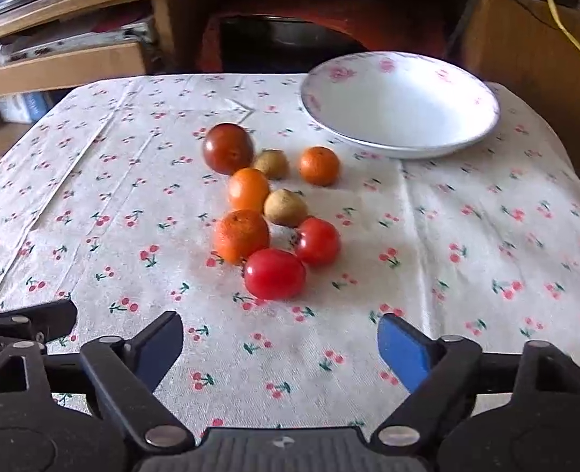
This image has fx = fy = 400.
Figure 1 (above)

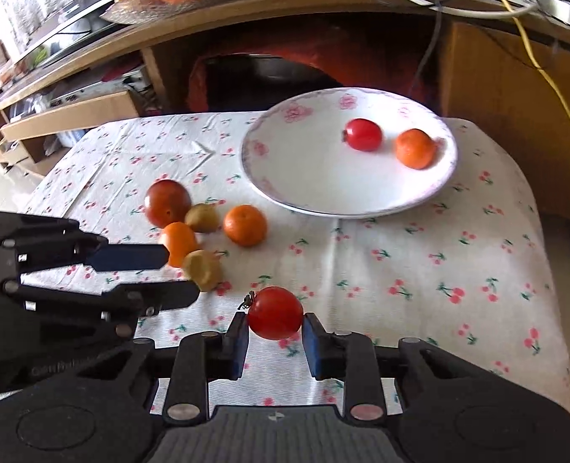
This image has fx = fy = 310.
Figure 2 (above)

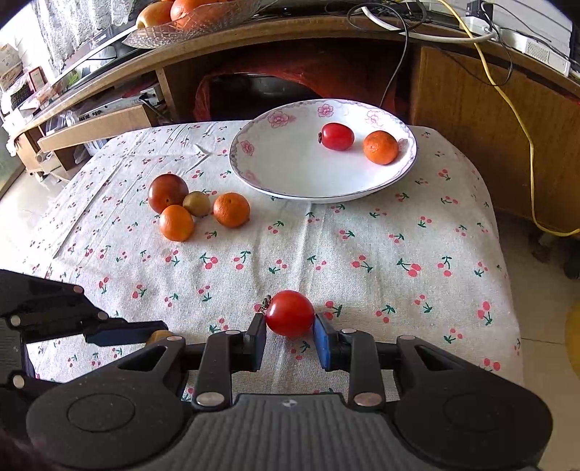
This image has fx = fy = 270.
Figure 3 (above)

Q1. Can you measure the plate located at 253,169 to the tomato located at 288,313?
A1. 0.165 m

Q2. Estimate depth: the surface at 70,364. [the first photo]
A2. 0.078 m

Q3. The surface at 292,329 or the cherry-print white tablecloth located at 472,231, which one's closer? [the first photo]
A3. The surface at 292,329

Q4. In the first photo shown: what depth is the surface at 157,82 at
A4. 0.443 m

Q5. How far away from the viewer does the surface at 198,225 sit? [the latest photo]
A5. 0.239 m

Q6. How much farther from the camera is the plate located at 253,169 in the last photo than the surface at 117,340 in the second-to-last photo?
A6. 0.144 m

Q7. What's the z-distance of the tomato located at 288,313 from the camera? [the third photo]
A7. 0.138 m

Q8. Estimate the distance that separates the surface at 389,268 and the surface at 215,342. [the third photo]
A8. 0.140 m

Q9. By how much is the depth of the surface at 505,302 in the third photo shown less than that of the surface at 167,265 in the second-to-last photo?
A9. 0.082 m

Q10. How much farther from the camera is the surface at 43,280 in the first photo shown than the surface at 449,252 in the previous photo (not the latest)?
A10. 0.047 m

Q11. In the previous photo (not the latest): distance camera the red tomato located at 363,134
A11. 0.260 m

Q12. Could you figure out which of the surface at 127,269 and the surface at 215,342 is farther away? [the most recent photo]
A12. The surface at 127,269

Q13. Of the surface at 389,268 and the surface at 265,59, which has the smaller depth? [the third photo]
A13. The surface at 389,268

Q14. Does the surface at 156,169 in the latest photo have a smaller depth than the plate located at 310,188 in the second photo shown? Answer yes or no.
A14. No

